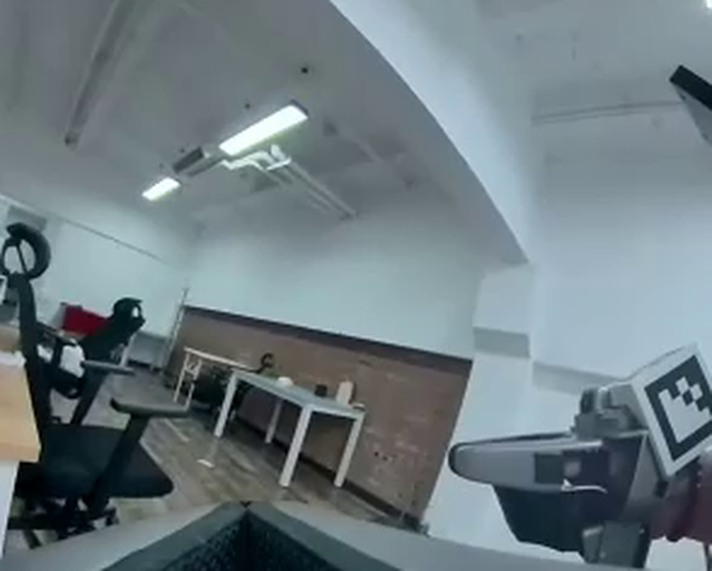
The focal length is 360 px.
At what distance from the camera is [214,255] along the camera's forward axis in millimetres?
5746

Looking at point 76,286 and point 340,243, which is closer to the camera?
point 340,243

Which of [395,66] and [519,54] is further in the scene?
[519,54]

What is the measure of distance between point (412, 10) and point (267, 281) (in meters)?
3.683

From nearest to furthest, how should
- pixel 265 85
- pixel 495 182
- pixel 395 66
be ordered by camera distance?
pixel 395 66
pixel 495 182
pixel 265 85

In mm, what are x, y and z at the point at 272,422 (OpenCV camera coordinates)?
(-886, 1550, 3891)

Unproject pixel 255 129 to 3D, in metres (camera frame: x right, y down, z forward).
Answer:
(-0.824, -1.407, 3.077)

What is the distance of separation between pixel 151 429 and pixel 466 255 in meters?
3.227

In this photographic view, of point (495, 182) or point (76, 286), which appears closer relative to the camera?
point (495, 182)

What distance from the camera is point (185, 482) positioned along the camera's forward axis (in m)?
2.010

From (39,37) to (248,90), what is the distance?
241.6cm

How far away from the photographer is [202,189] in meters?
5.192

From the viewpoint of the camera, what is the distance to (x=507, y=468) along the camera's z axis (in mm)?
243

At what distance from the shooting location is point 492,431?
2.536 metres

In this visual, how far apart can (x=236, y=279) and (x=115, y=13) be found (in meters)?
3.671

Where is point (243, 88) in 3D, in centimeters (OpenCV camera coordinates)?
(-101.1, -199.8, 334.7)

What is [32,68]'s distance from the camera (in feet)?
9.912

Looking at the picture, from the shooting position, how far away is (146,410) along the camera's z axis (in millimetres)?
889

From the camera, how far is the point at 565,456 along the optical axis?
0.232 meters

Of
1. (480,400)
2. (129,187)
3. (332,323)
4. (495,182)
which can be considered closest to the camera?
(495,182)

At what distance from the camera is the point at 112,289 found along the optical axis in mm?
5210

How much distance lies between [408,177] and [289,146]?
50.26 inches

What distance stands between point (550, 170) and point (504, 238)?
1.034 meters
